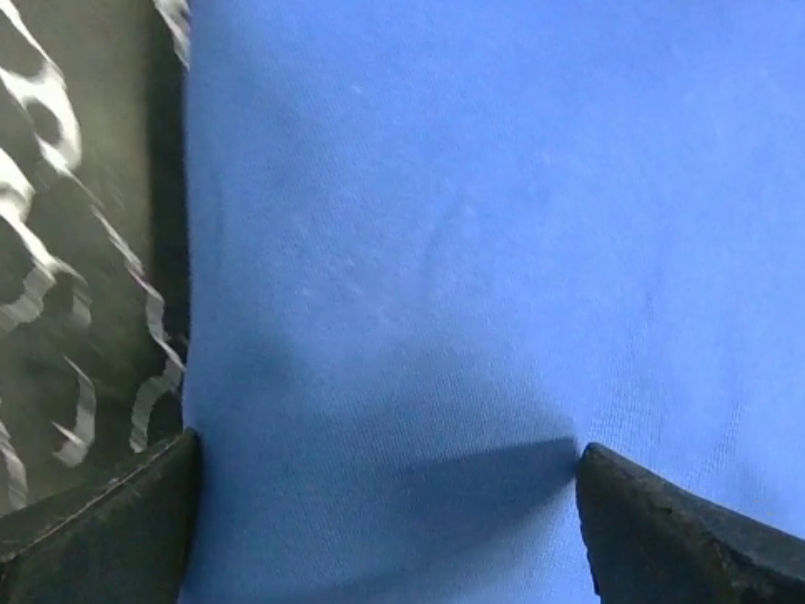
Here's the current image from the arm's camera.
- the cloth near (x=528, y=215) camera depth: 136 millimetres
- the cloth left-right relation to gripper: right
